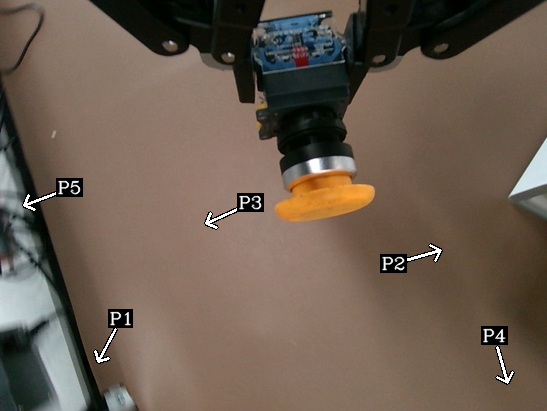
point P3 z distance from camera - 47.3 cm.
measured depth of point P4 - 39.2 cm.
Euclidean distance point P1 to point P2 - 49.1 cm.
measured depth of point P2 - 42.6 cm.
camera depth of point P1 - 46.1 cm.
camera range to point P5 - 51.7 cm.
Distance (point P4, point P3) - 42.5 cm.
